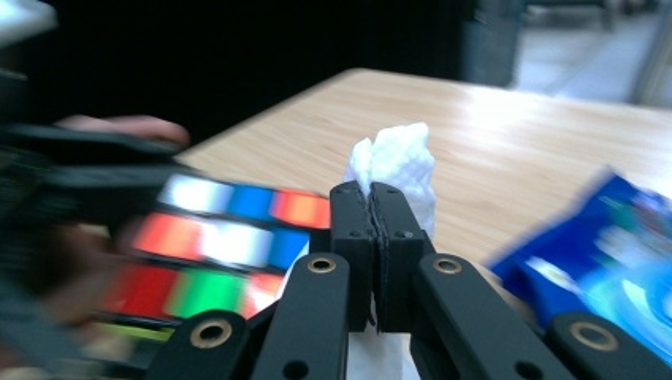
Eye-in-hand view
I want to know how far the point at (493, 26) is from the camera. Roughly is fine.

Depth: 62 in.

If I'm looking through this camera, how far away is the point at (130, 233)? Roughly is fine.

Around 6 in.

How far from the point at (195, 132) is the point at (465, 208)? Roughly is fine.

Straight line: 38 in.

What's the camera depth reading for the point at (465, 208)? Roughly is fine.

It's about 12 in away.

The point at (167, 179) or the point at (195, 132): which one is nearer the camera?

The closer one is the point at (167, 179).

